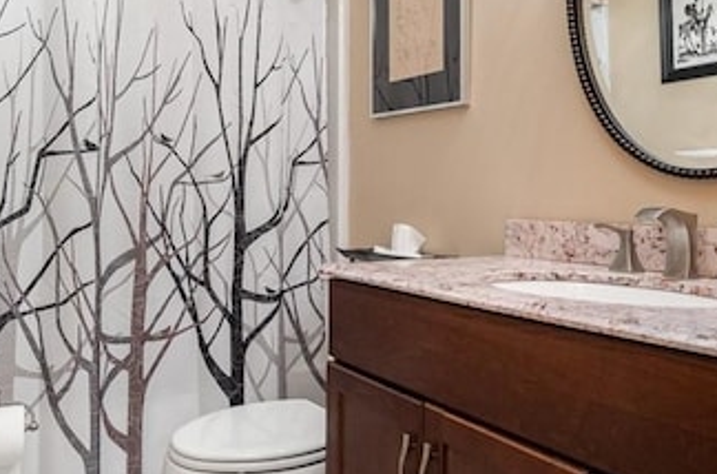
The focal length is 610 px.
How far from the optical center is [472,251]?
5.48 feet

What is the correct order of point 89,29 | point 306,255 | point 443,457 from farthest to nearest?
point 306,255 → point 89,29 → point 443,457

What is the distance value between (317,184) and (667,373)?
4.72 ft

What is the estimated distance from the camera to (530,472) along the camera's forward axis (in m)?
0.93

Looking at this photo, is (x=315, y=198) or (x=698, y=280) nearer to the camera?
(x=698, y=280)

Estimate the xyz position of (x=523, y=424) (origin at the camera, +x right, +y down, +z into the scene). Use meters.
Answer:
(0.24, 0.27, 0.95)

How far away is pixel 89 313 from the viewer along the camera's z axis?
169 centimetres

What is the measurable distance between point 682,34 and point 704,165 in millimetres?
263

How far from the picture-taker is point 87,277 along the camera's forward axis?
1675 millimetres

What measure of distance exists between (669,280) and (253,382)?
130cm

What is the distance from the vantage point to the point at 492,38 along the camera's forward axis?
1.58 metres

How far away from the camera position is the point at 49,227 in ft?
5.32

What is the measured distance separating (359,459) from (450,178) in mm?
803

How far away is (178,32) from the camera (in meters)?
1.76

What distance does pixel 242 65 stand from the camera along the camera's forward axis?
1882 millimetres

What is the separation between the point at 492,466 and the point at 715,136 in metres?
0.73

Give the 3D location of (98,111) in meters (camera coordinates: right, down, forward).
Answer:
(-0.74, -0.36, 1.65)

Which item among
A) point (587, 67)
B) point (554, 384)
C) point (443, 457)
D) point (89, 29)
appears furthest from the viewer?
point (89, 29)

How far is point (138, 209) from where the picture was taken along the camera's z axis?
1738 mm

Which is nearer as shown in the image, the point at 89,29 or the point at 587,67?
the point at 587,67

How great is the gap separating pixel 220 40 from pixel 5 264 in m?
0.90

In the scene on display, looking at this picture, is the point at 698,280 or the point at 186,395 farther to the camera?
the point at 186,395

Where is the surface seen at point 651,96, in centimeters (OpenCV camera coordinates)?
(59, -29, 128)
